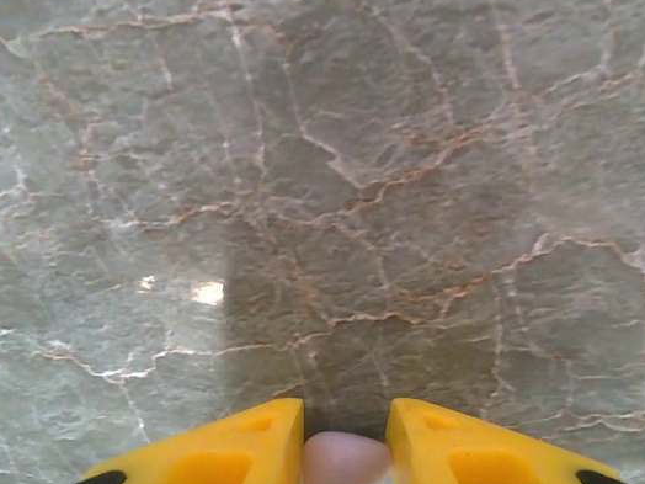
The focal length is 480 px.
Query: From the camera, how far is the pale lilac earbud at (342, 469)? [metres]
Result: Around 0.088 m.
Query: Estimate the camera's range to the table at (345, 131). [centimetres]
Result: The camera is 7.3 cm from the table at (345, 131).
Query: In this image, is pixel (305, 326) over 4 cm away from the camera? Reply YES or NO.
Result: YES
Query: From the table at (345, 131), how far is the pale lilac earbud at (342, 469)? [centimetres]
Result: Close to 6.0 cm.
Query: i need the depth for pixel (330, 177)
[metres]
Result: Its depth is about 0.076 m.
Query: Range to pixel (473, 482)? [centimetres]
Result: Pixel (473, 482) sits about 7.0 cm away.
